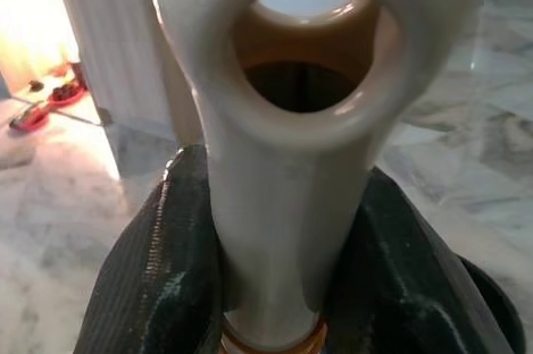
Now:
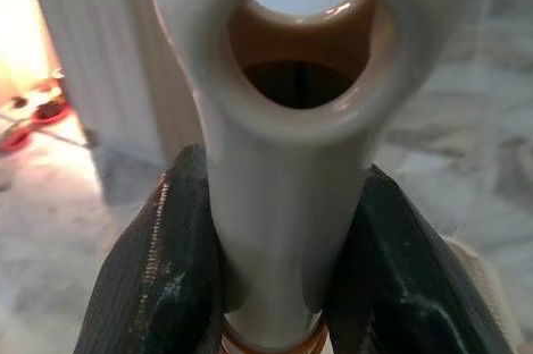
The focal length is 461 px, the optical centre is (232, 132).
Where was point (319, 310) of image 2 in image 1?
on the gripper
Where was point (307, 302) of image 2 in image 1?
on the gripper
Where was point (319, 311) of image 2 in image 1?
on the gripper
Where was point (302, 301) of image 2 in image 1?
on the gripper
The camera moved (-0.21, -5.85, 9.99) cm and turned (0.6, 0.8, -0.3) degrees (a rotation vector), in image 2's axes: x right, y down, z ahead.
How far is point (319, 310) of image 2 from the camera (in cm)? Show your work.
Same point in image 1: it moves with the camera, so can't triangulate
Depth by eye: about 8.0 cm
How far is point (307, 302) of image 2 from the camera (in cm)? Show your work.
Same point in image 1: it moves with the camera, so can't triangulate
Depth by eye: about 7.6 cm
